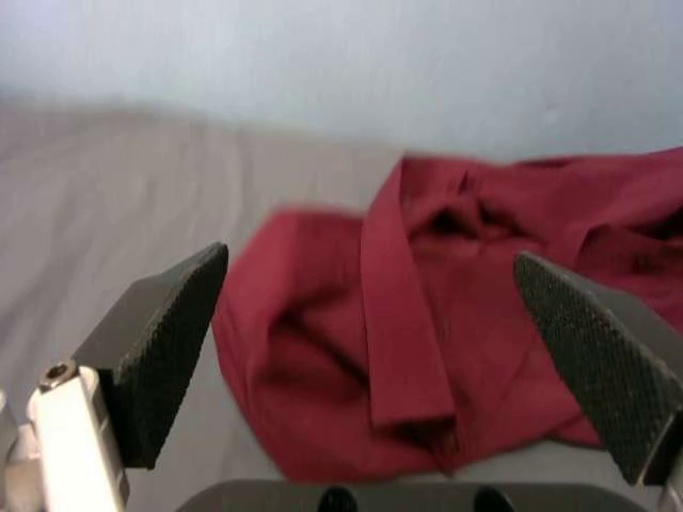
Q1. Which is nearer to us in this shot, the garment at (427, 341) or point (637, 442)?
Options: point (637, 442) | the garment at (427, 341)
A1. point (637, 442)

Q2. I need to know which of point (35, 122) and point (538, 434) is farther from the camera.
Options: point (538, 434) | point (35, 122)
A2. point (35, 122)

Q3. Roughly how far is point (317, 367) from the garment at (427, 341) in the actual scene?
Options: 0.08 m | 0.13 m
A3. 0.08 m

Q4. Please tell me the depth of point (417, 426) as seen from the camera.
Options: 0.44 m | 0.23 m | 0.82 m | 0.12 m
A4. 0.23 m

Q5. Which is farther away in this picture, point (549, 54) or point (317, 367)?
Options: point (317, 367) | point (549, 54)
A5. point (549, 54)

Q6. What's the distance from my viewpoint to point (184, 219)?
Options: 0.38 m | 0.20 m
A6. 0.38 m

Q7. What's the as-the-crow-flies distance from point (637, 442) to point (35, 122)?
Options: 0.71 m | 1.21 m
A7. 0.71 m

